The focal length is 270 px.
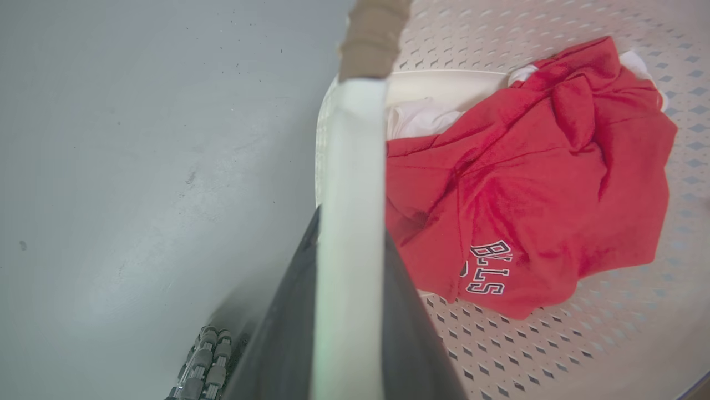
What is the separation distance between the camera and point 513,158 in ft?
0.673

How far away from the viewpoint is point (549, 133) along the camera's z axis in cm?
20.4

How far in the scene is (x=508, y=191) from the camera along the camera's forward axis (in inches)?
8.12

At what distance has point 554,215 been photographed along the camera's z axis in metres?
0.203

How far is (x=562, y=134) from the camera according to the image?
0.667 ft

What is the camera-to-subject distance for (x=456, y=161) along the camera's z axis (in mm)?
214
